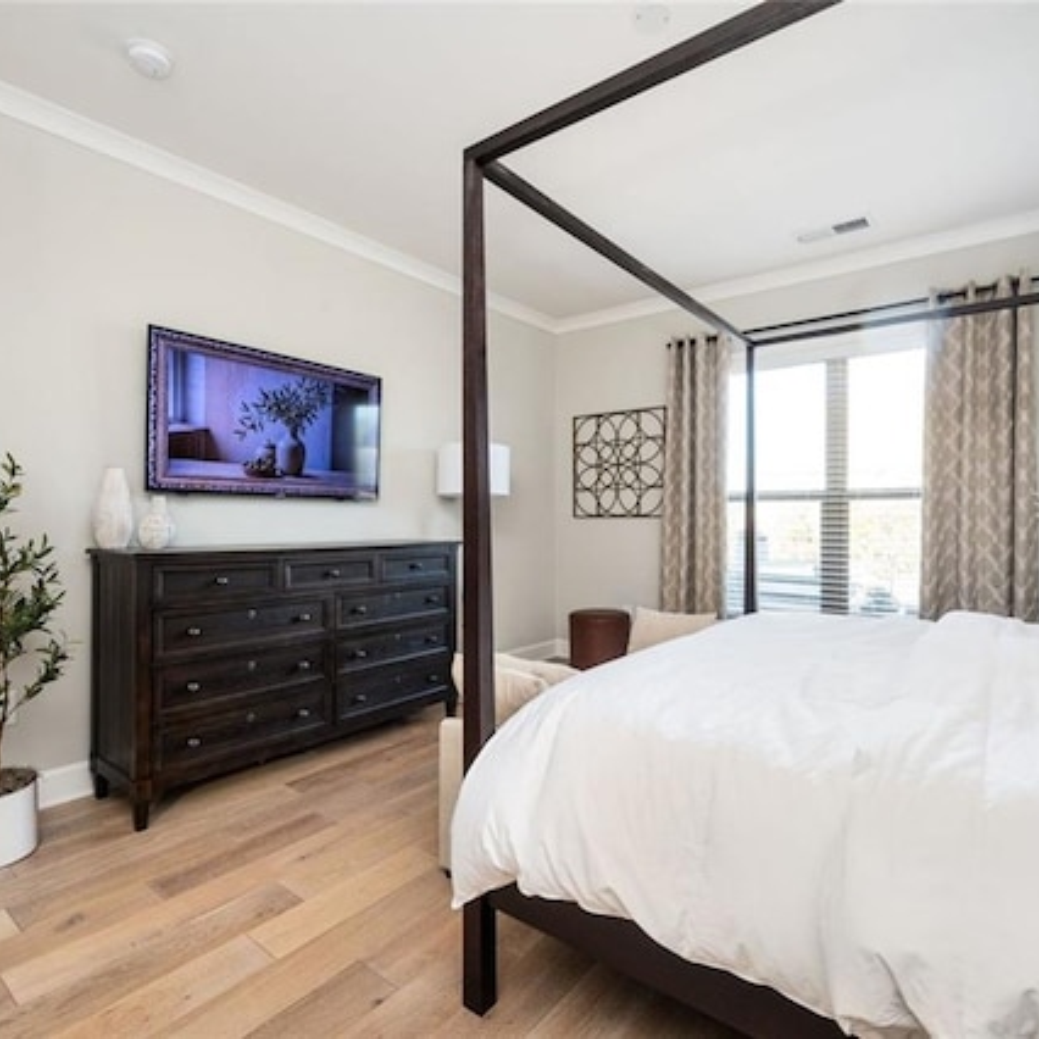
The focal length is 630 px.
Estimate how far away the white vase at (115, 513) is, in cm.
250.4
